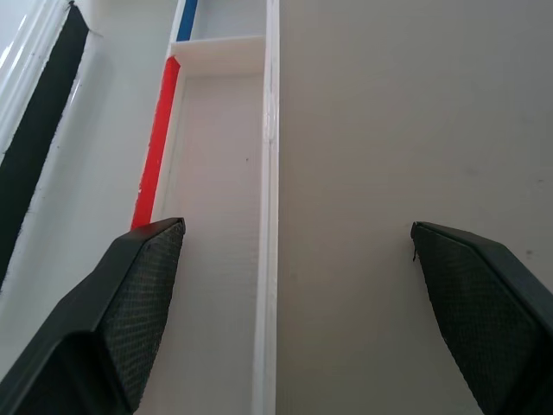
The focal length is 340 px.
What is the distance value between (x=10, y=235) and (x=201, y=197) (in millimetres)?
59

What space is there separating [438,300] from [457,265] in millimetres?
13

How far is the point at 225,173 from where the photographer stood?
11.5 cm

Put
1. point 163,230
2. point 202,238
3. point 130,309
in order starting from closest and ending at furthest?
point 130,309 < point 163,230 < point 202,238

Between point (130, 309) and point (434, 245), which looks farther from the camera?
point (434, 245)

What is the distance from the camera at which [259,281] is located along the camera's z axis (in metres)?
0.086

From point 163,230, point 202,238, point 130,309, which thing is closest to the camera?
point 130,309

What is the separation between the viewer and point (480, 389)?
6.8 cm

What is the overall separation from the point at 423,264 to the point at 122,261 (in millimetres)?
74

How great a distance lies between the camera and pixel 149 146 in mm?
110

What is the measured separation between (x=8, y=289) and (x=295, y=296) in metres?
0.084

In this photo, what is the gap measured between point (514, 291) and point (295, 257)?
0.178ft

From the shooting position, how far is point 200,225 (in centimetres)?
10.8

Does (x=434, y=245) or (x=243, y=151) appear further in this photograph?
(x=243, y=151)

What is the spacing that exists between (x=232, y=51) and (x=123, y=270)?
0.089 meters

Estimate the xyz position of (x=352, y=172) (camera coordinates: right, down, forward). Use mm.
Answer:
(25, -12, 111)

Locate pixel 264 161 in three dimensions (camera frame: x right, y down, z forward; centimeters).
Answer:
(-0.3, -1.3, 9.7)

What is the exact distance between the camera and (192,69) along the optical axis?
0.128 metres

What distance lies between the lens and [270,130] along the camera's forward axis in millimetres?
100

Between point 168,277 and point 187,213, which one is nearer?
point 168,277

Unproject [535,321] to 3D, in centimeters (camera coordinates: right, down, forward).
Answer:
(4.3, 1.9, 5.6)

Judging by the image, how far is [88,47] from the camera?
0.462 feet

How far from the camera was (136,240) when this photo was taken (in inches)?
2.85
